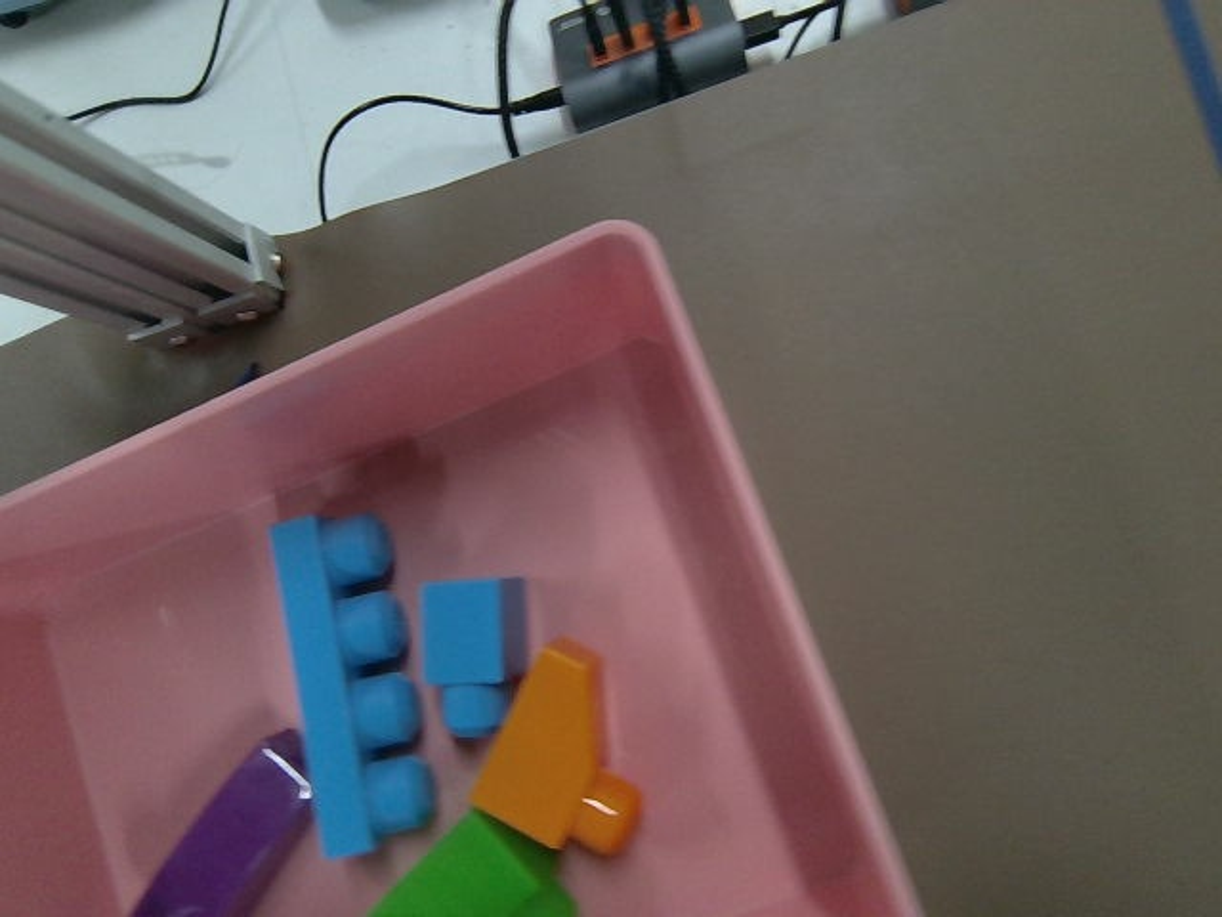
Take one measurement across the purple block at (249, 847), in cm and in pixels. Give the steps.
Real span ≈ 3.7 cm
Edges: (201, 816), (278, 866)
Apparent span = √((278 - 201)² + (866 - 816)²) = 92 px
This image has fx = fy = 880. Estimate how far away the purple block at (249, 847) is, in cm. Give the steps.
Depth = focal length × real span / apparent span = 880 × 3.7 / 92 = 35.4 cm
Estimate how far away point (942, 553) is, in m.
0.33
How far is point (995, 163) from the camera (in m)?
0.34
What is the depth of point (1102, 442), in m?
0.33
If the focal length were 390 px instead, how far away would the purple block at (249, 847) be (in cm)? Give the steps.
Depth = focal length × real span / apparent span = 390 × 3.7 / 92 = 15.7 cm
